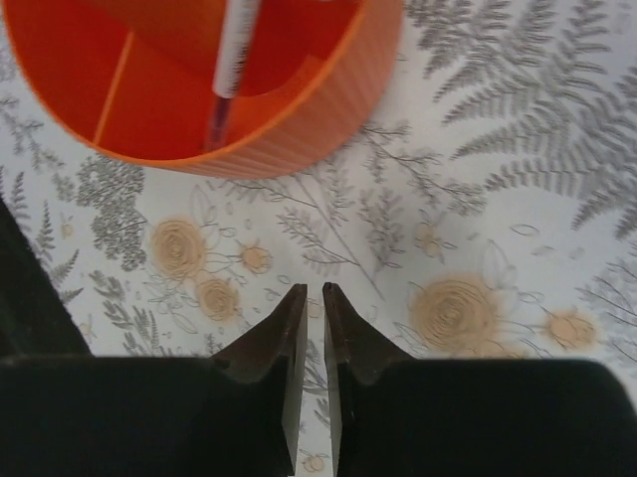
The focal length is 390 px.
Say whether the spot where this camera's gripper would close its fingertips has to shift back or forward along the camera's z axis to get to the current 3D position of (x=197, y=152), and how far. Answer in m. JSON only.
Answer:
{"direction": "forward", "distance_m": 0.031}

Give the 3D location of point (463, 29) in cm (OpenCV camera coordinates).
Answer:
(7.1, -10.5, 19.0)

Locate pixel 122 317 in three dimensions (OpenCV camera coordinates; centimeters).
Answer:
(-13.6, 5.2, 27.0)

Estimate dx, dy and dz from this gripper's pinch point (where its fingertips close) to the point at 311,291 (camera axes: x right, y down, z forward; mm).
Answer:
(-3, 9, 80)

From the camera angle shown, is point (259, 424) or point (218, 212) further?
point (218, 212)

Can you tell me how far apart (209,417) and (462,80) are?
20.0 cm

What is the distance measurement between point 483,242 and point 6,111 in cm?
33.0

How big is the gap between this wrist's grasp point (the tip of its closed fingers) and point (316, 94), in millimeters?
71

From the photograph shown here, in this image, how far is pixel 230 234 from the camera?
239mm

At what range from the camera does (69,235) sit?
0.28 metres

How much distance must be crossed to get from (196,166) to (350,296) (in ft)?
0.40

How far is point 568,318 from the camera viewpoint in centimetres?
19.3

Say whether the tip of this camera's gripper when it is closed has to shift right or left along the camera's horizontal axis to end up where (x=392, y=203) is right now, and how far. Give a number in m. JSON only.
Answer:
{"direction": "right", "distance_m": 0.041}

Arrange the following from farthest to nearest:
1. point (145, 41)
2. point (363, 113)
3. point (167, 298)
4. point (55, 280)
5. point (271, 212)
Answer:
1. point (55, 280)
2. point (167, 298)
3. point (271, 212)
4. point (363, 113)
5. point (145, 41)

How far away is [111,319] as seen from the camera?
10.76 inches

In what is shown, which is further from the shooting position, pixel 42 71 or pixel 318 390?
pixel 318 390

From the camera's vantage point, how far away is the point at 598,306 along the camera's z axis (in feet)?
0.62

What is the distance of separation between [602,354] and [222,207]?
218 mm

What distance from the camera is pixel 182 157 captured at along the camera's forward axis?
171 millimetres

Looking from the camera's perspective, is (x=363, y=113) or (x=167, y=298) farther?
(x=167, y=298)

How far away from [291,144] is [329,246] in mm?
89

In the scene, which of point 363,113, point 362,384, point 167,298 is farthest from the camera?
point 167,298

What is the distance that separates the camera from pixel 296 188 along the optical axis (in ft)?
0.73

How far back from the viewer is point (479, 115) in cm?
19.3

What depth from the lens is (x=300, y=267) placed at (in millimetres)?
229

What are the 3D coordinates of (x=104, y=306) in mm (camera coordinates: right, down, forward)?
(-152, 45, 274)
